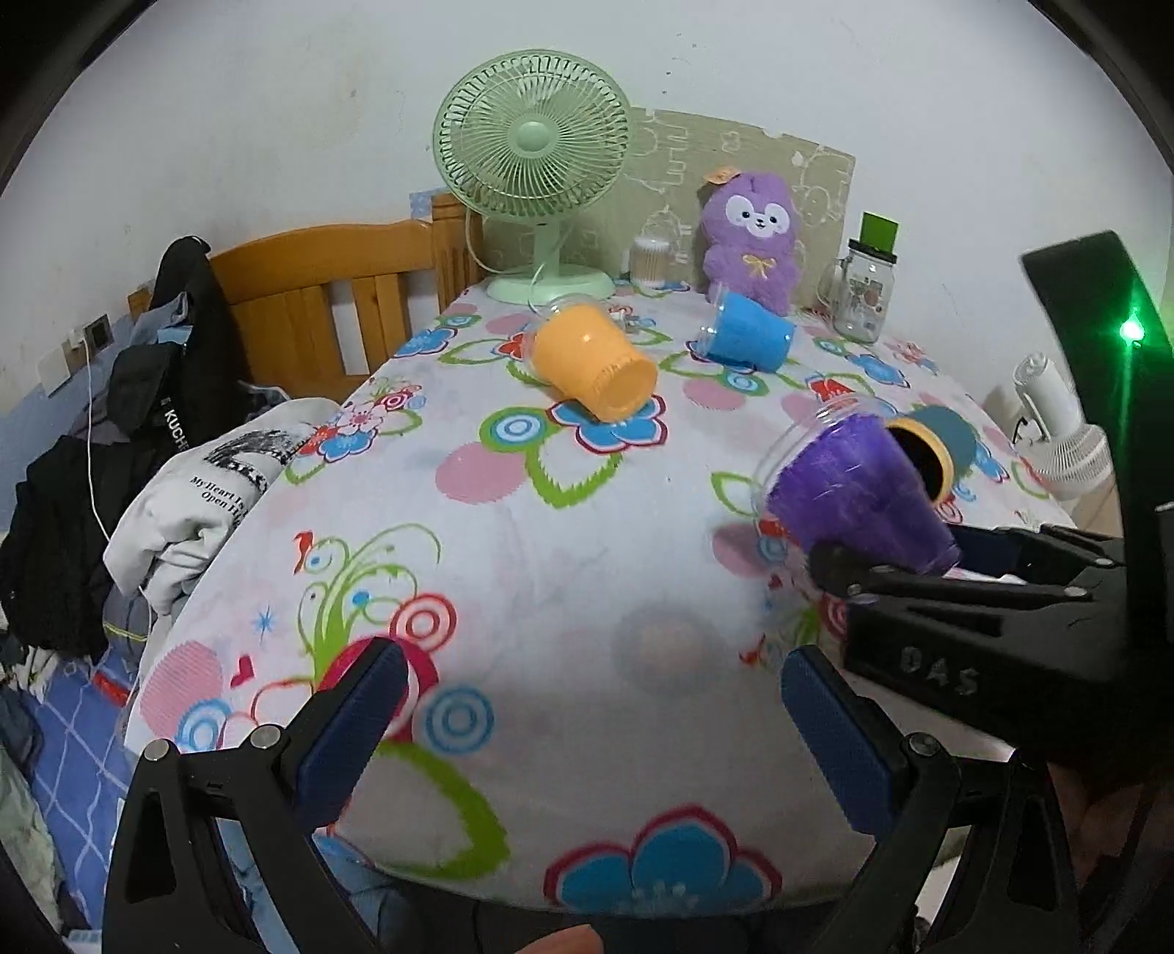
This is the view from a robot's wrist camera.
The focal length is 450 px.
Tearing strips off a print of this image starting at its top, which of the blue cup at (x=743, y=332) or the green fan is torn away first? Answer: the green fan
To touch the purple plush toy, would the camera have to travel farther than the orange cup at (x=577, y=349) is from it? Answer: yes
To crop the blue cup at (x=743, y=332) out of the photo while keeping the green fan, which edge should you trim from: top or bottom? Answer: bottom
With the camera turned upside down around its lens axis, which side of the green fan would the blue cup at (x=743, y=332) be on, left or right? Answer: left
If the orange cup at (x=577, y=349) and the purple plush toy were lined up directly in front of the lens without changing how far each is from it, which would stay fully visible, the orange cup at (x=577, y=349) or the purple plush toy? Answer: the orange cup
